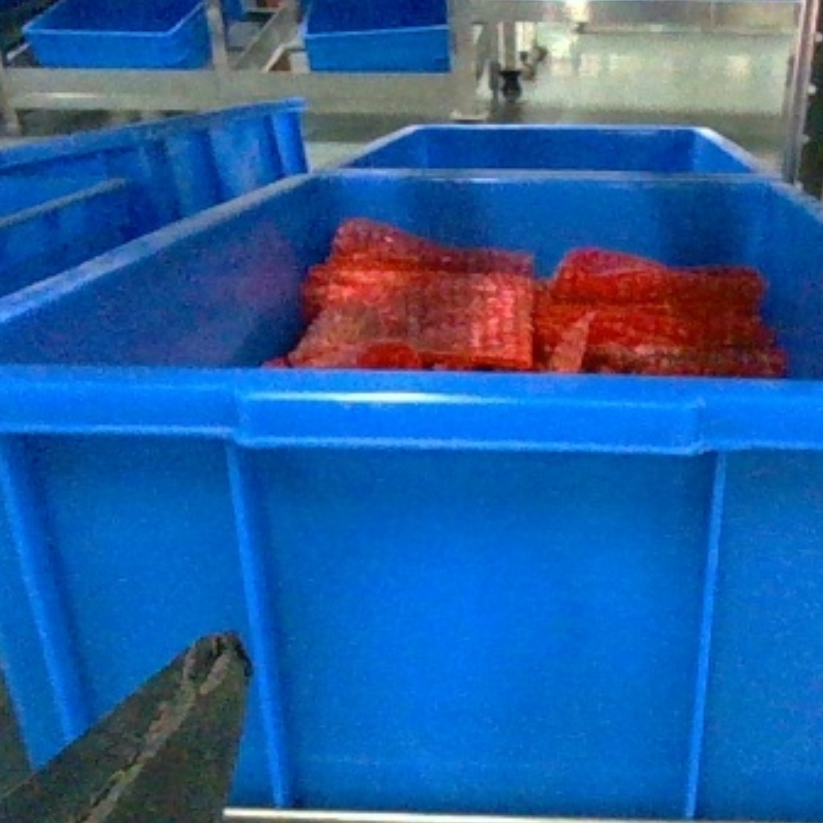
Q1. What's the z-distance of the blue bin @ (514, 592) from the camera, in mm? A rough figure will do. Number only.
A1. 298

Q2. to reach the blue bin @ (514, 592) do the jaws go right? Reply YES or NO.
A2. NO

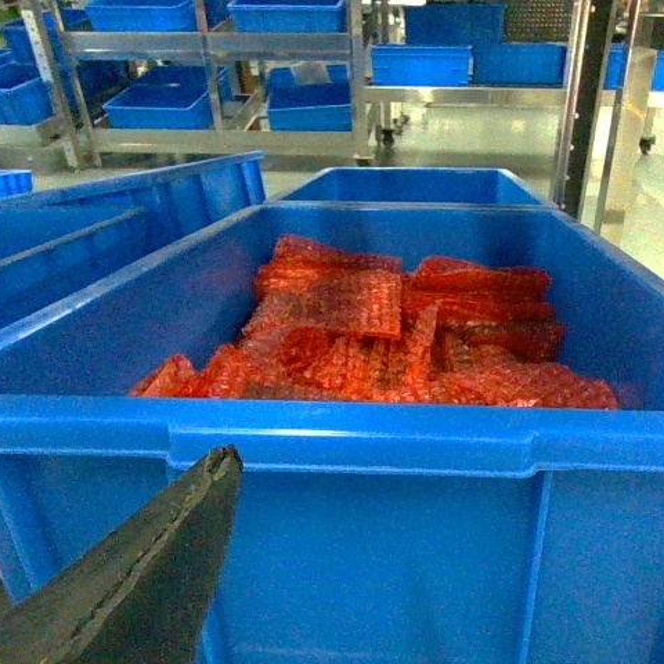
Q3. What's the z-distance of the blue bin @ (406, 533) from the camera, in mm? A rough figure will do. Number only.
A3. 216

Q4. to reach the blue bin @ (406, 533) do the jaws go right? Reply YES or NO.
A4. NO

